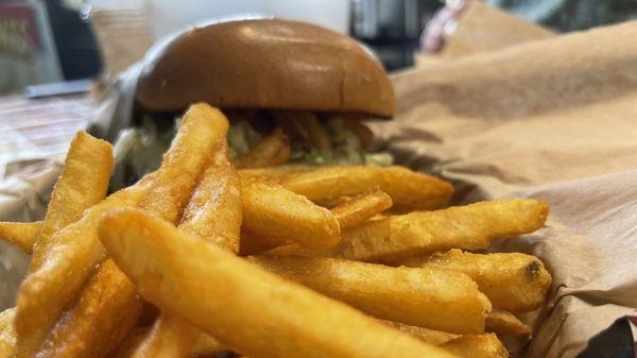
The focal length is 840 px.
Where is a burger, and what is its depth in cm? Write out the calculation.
Pixel: (262, 92)
Endpoints: (135, 92), (392, 92)
Apparent size = 392 − 135 = 257 px
Real size ≈ 10.4 cm
Depth = focal length × real size / apparent size = 840 × 10.4 / 257 = 34.0 cm
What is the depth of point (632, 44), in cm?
35.0
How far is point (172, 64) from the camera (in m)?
0.340
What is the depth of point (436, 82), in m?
0.417
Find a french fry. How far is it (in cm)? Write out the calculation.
Pixel: (392, 290)
Endpoints: (250, 258), (487, 311)
Apparent size = √((487 − 250)² + (311 − 258)²) = 243 px
Real size ≈ 6.7 cm
Depth = focal length × real size / apparent size = 840 × 6.7 / 243 = 23.2 cm
